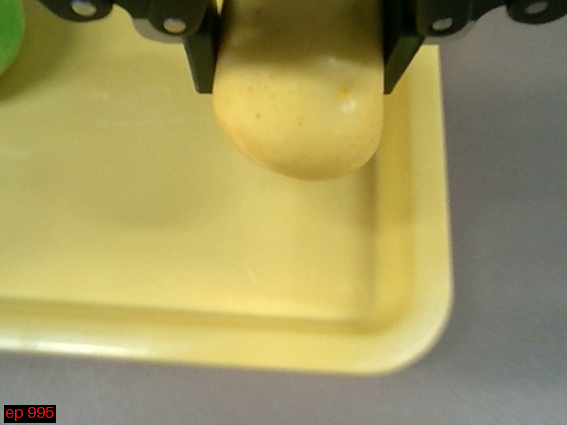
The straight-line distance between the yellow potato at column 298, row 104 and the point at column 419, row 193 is 12.7 cm.
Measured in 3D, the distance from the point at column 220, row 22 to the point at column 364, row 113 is 4.8 cm.
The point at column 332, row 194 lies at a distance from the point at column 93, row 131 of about 12.6 cm.
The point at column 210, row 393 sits 21.5 cm from the camera.
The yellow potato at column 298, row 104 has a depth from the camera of 12.7 cm.
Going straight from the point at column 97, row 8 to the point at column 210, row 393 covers 16.4 cm.
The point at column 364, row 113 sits 13.3 cm from the camera.
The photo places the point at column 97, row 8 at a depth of 10.9 cm.
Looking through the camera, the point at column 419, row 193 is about 23.7 cm away.
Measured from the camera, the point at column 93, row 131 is 25.3 cm away.
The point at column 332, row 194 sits 25.0 cm from the camera.
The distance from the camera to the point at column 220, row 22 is 14.1 cm.
